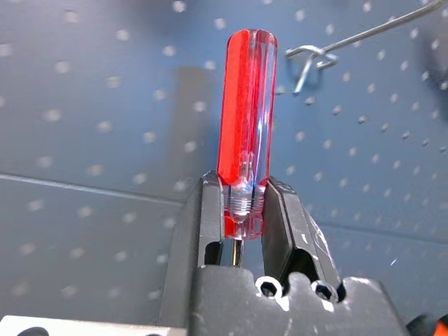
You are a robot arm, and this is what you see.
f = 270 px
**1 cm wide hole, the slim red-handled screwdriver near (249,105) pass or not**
No

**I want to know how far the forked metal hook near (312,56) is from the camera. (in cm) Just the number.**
18.5

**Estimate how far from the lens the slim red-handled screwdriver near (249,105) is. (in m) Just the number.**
0.113

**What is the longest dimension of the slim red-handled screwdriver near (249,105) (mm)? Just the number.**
87

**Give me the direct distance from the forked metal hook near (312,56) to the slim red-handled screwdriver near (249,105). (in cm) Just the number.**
10.2

